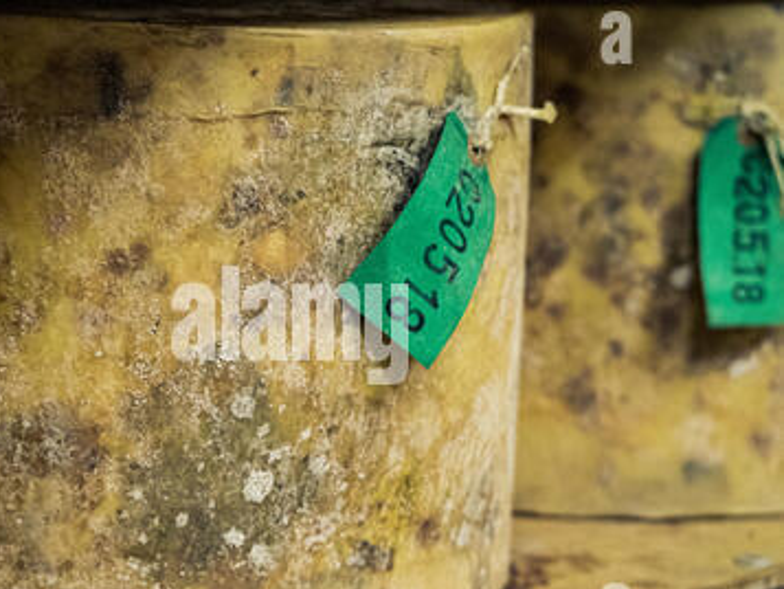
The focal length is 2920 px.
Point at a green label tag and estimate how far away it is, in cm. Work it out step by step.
Pixel: (429, 253)
Opposite edges: (396, 341), (466, 132)
Apparent size = √((466 - 396)² + (341 - 132)²) = 220 px
True size ≈ 7.7 cm
Depth = focal length × true size / apparent size = 2920 × 7.7 / 220 = 102.2 cm
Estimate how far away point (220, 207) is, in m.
0.987
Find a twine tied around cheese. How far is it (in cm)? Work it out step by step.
Pixel: (506, 110)
Opposite edges: (475, 157), (528, 45)
Apparent size = √((528 - 475)² + (157 - 45)²) = 124 px
True size ≈ 4.5 cm
Depth = focal length × true size / apparent size = 2920 × 4.5 / 124 = 106.0 cm
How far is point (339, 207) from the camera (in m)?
1.008
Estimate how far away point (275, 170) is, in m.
0.994
